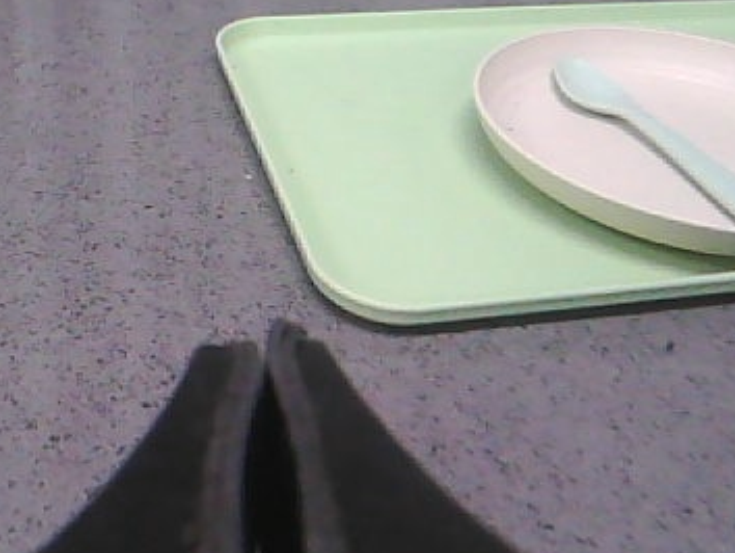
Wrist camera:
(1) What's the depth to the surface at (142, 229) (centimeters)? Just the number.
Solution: 41.6
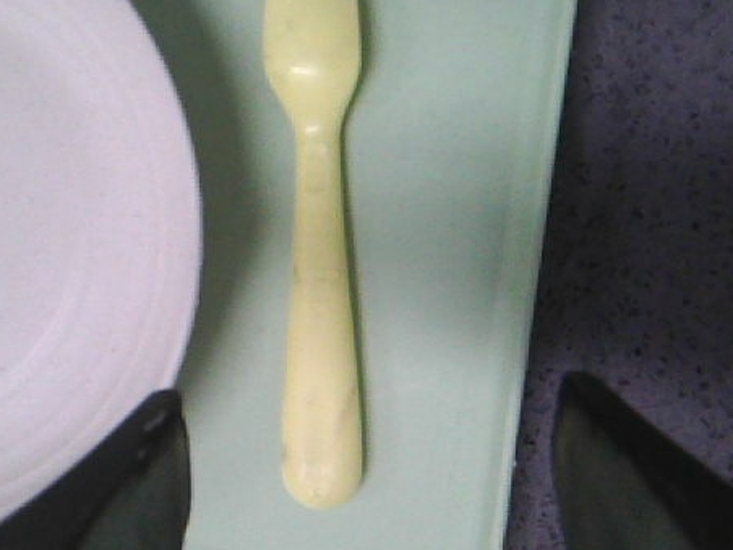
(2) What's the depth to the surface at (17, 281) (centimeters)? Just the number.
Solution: 22.3
